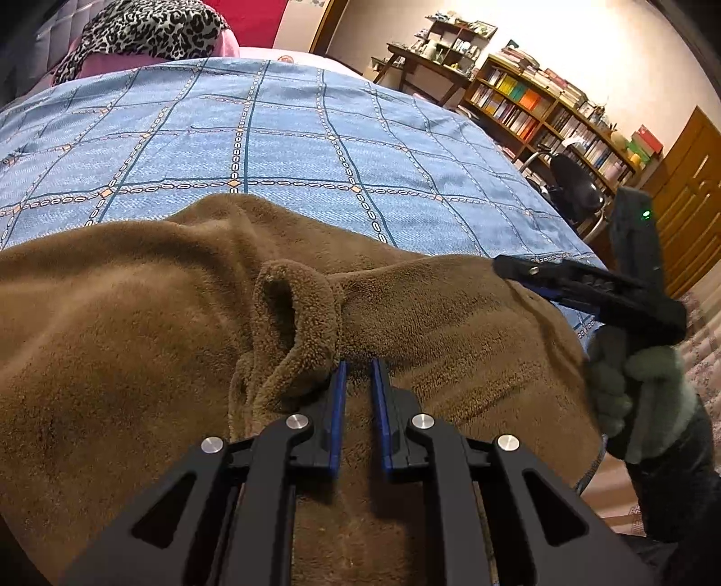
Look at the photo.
[request] how far away is the bed near [280, 135] from the camera in this shot
Report lengths in centimeters. A rough figure will do.
[reply] 31
[request] Straight-line distance, the bed near [280, 135] to point [466, 250] (centimeters)? A rough figure will do.
[reply] 28
[request] Between point [466, 250] and point [543, 280], which is at greater depth?
[reply] point [466, 250]
[request] Depth to point [192, 342], please. Report lengths in centimeters. A rough figure will do.
[reply] 11
[request] Say the depth of point [311, 89]. Report lengths in centimeters. A rough figure will do.
[reply] 43
